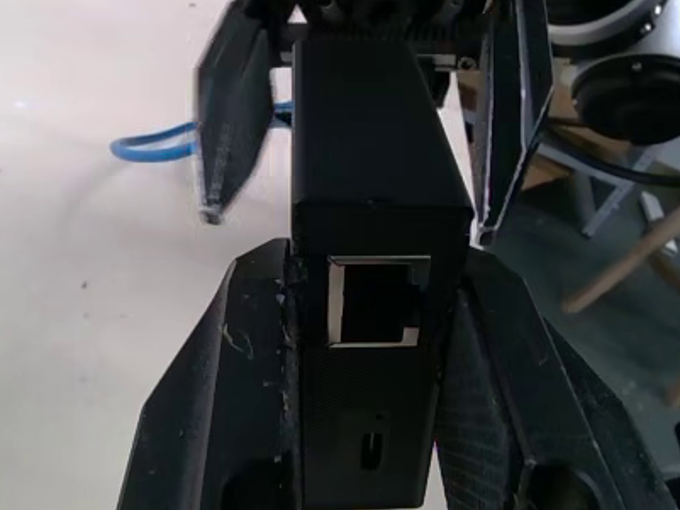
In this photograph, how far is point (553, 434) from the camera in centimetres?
6.4

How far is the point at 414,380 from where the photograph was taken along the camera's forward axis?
8.7 cm

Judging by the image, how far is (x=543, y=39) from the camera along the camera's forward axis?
0.469 feet

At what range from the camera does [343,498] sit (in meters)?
0.099

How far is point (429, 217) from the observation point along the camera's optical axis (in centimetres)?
7.6

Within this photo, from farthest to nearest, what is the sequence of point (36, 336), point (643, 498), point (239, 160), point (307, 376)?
point (36, 336)
point (239, 160)
point (307, 376)
point (643, 498)

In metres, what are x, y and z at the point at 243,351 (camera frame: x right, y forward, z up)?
(-0.010, 0.069, -0.010)

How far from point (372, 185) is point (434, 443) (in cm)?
3.8

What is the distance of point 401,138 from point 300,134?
0.013 m

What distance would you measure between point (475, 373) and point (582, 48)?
0.251m

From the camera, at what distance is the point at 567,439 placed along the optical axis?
0.063 meters

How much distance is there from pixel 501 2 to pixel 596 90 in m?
0.171

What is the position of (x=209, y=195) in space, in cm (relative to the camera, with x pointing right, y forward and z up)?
(-2.4, 12.0, 1.1)

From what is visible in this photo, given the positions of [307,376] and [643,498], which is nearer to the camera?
[643,498]

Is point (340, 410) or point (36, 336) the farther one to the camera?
point (36, 336)

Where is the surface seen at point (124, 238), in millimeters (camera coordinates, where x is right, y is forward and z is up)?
(-97, 295, 8)

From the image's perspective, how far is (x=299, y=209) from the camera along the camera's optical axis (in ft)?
0.250

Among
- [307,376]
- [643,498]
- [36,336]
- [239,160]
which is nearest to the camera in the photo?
[643,498]

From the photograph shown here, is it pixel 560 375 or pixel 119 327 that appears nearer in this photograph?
pixel 560 375

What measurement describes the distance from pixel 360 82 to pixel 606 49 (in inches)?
8.68

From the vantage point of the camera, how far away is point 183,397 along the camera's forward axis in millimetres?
67

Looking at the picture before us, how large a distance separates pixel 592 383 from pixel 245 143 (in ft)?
0.286

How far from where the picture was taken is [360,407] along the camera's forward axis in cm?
9.0
